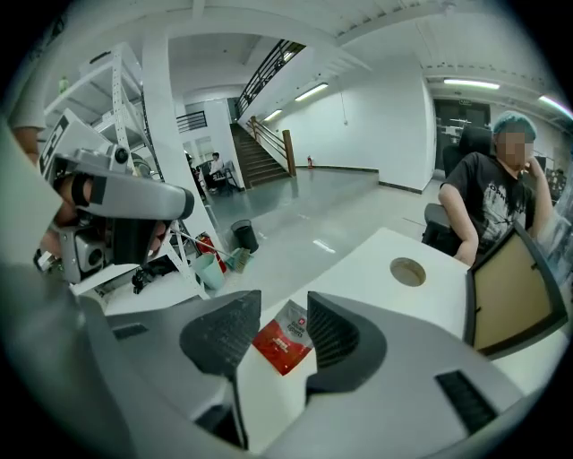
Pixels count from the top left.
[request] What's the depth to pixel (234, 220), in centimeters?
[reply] 173.9
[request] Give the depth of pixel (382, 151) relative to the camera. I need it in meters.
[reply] 2.482
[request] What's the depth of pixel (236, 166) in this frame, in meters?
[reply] 2.931
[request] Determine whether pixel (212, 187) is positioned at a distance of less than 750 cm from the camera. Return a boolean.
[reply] True
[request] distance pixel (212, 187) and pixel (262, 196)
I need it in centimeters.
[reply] 294.8
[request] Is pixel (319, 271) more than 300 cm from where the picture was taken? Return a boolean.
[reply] False
